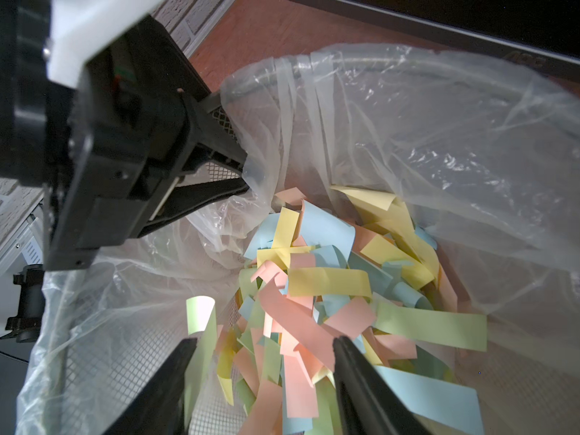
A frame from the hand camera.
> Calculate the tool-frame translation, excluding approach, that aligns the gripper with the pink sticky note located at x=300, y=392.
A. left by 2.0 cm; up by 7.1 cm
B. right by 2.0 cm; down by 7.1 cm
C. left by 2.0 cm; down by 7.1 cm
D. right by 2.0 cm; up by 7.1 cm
B. right by 2.0 cm; down by 7.1 cm
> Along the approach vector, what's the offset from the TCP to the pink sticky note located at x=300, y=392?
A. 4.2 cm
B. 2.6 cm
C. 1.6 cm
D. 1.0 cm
B. 2.6 cm
